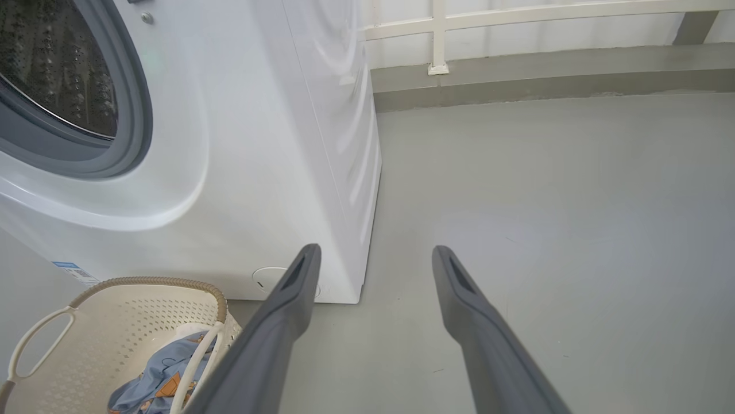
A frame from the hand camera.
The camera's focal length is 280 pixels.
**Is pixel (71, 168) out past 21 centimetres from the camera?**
yes

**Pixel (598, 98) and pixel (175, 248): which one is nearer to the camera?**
pixel (175, 248)

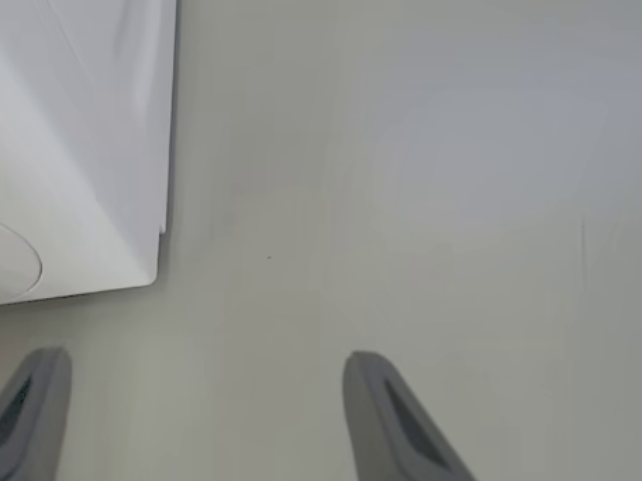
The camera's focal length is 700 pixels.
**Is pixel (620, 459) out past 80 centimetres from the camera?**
no

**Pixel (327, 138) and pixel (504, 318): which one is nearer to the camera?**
pixel (504, 318)

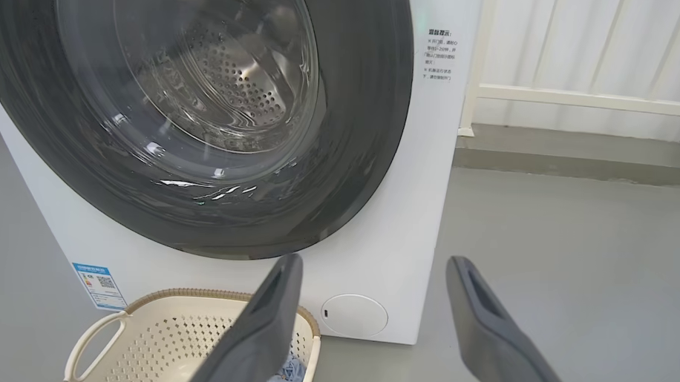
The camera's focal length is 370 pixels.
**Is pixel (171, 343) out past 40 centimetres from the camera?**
yes

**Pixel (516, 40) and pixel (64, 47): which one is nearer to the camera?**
pixel (64, 47)

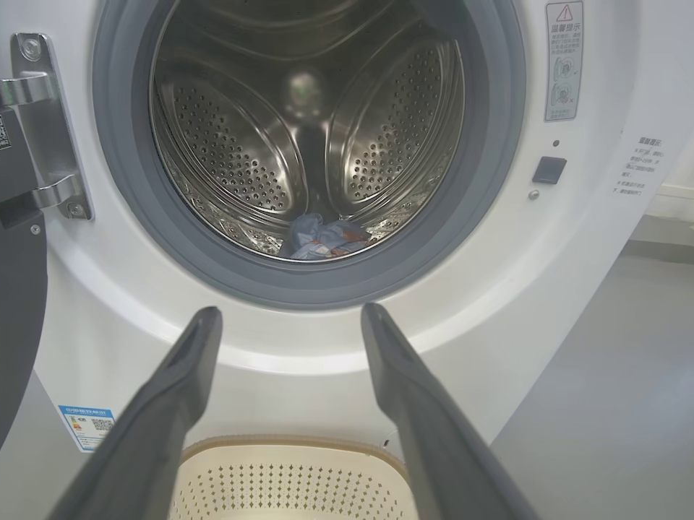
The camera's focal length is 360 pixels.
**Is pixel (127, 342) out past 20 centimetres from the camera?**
yes

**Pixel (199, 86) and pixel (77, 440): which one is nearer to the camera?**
pixel (77, 440)

